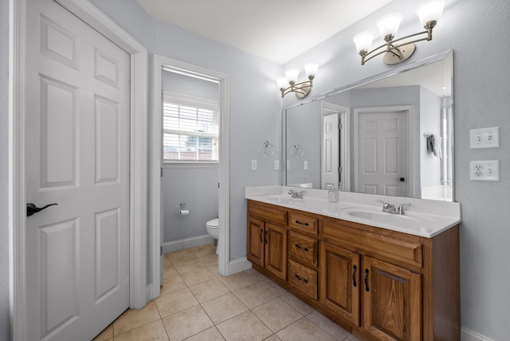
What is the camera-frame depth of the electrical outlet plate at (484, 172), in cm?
128.3
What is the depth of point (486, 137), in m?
1.282
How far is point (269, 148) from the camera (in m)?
2.660
